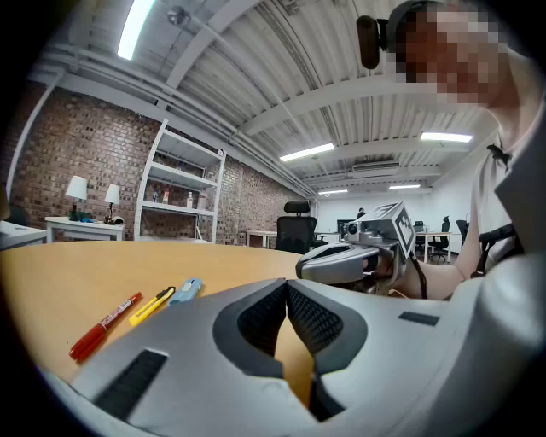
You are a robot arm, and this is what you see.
Guess how far the spot at column 302, row 183 is from the lens. Reply in plain English. Measured from the camera, the spot at column 302, row 183 is 4.54 m away.
Quick one: the spot at column 385, row 189 or the spot at column 229, row 181, which is farther out from the camera? Reply in plain English. In this photo, of the spot at column 229, row 181 and the spot at column 385, row 189, the more distant one is the spot at column 385, row 189.
Along the viewing direction, how far away is the spot at column 346, row 170? Reply in plain English. Relative to the camera, the spot at column 346, row 170 sits at a depth of 4.06 m.
In this image, is the spot at column 197, row 184 over 1 m away from the camera? Write 1 for yes and 0 for no. 1
